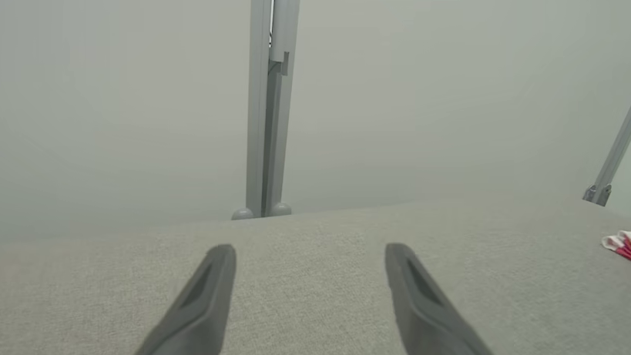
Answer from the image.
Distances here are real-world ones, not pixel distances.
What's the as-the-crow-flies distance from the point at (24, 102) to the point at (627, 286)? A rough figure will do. 68 centimetres
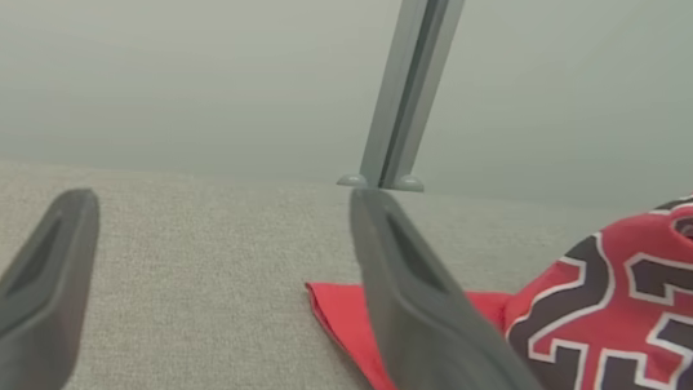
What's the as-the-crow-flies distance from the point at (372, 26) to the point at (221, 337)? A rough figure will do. 48 centimetres
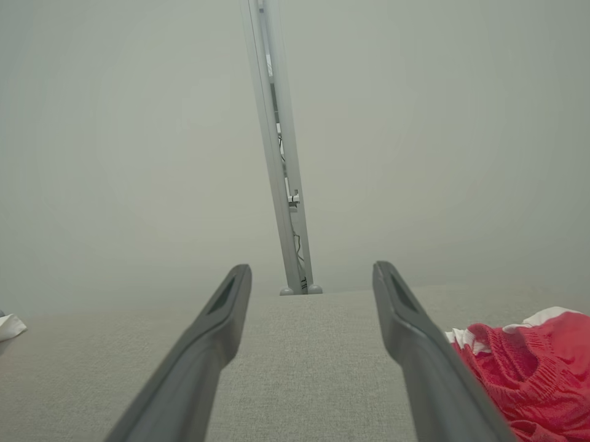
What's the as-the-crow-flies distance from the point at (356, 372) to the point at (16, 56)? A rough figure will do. 98 centimetres
